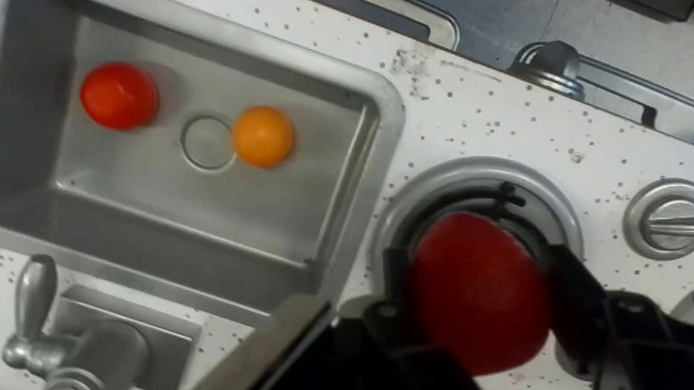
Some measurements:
Question: The burner near [456, 196] is how far from the camera, in m? Tell me briefly.
Answer: Estimated at 0.346 meters.

Question: Point [686, 22] and point [10, 153]: which one is nearer to the camera? Tell me briefly.
Answer: Closer: point [10, 153]

Question: I need to know: is the drain near [208, 144] over 1 meter from the camera? True or false?
Answer: False

Question: What distance separates point [40, 364] from the camera, in m? Tell me briefly.
Answer: Around 0.334 meters.

Question: Please report the distance between the lens and point [403, 58]. Answer in m. Tell me briefly.
Answer: Estimated at 0.334 meters.

Question: From the camera's point of view, is point [142, 291] more than 0.2 meters away? True or false?
Answer: True

Question: At what distance from the camera does point [367, 226] appear, in m? Tell me briefly.
Answer: About 0.358 meters.

